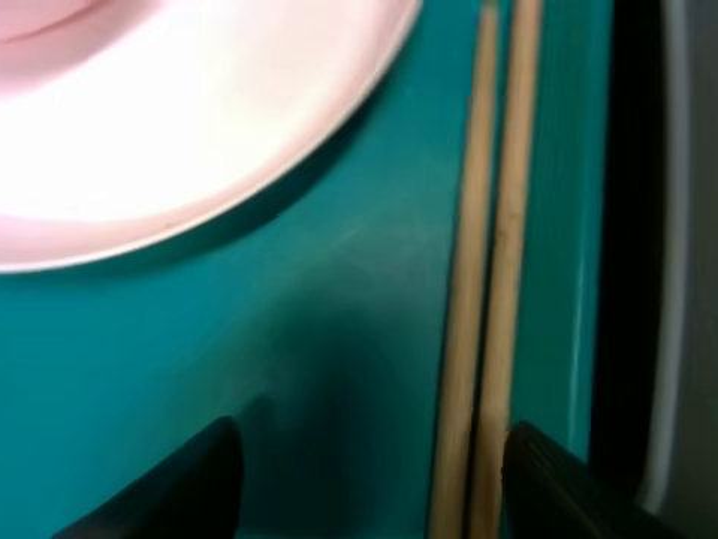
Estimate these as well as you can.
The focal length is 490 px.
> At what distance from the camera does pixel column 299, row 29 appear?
12.4 centimetres
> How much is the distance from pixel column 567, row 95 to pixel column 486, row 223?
3.8 centimetres
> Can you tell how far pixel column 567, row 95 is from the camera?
12.0 centimetres
